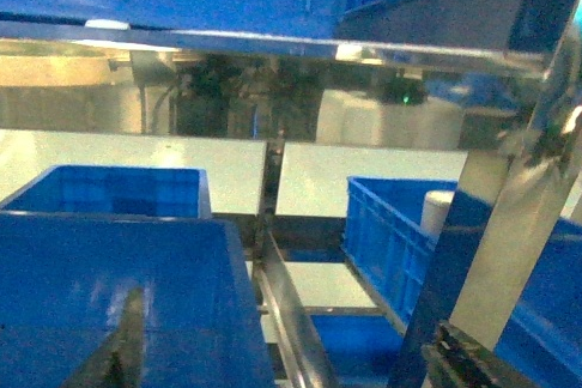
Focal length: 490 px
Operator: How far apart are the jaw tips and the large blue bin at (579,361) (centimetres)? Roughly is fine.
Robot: 43
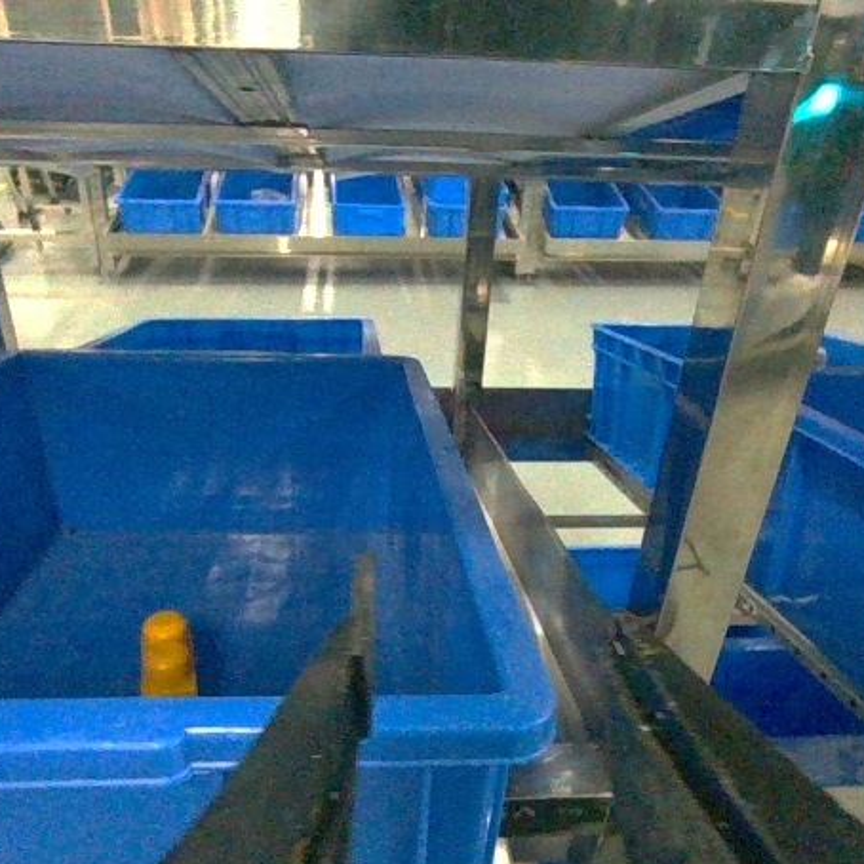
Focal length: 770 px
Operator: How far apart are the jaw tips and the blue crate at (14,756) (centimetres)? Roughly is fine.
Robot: 18
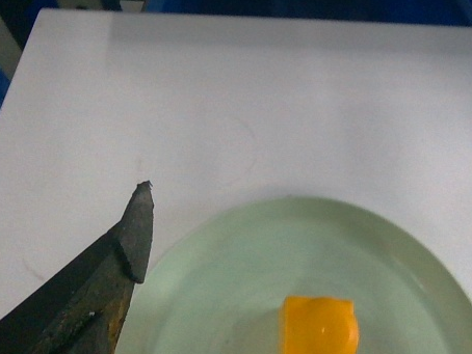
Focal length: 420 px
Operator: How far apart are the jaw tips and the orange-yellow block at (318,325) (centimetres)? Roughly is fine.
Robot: 9
